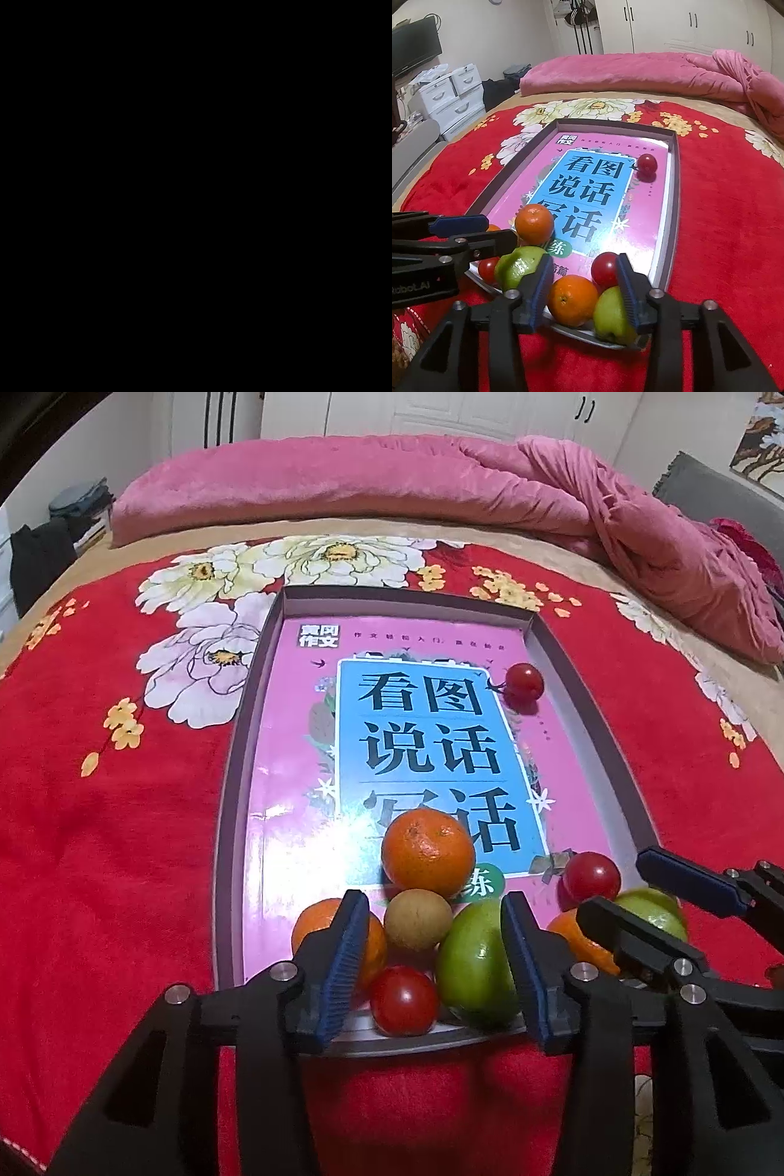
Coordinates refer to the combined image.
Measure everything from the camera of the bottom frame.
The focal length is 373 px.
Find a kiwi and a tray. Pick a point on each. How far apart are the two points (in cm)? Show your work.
Kiwi: at (417, 918), depth ≈ 13.8 cm
Tray: at (591, 730), depth ≈ 25.1 cm
Gap across the image ≈ 15.4 cm
Depth gap = 25.1 - 13.8 = 11.3 cm
Total distance = sqrt(gap across the image^2 + depth gap^2) = sqrt(15.4^2 + 11.3^2) = 19.1 cm
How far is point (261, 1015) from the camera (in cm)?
6.1
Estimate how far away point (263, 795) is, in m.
0.183
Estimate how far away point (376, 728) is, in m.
0.223
